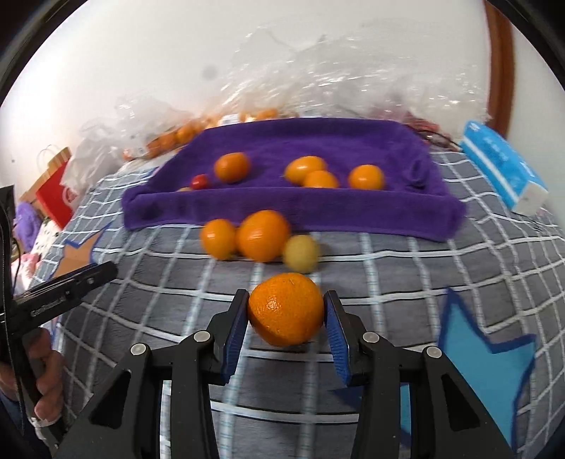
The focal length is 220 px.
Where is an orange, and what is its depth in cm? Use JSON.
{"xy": [286, 309], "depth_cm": 9.8}
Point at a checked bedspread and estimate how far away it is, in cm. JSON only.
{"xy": [388, 261], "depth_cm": 15.2}
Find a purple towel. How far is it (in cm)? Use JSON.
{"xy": [318, 141], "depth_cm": 30.0}
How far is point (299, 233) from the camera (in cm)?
18.3
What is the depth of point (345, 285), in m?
0.14
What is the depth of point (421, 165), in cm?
18.8
